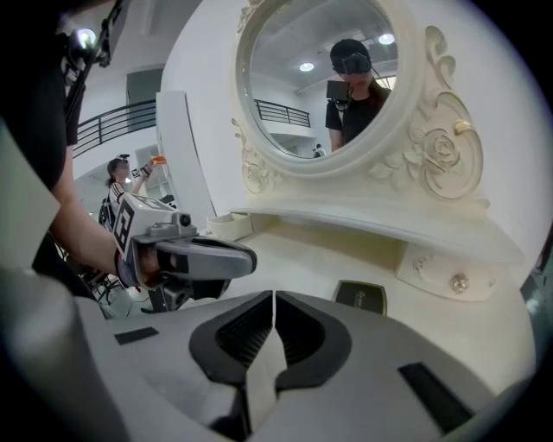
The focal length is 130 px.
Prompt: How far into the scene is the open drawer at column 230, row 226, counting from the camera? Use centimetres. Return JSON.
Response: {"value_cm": 36.3}

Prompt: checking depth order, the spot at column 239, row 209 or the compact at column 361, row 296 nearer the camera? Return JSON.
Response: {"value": "compact at column 361, row 296"}

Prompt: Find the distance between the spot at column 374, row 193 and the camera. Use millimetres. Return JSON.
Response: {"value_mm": 225}

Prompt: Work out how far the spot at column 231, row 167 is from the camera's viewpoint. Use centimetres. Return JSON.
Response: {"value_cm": 63.5}

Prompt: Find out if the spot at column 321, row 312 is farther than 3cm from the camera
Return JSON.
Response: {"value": true}

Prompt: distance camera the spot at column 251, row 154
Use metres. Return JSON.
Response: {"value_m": 0.429}

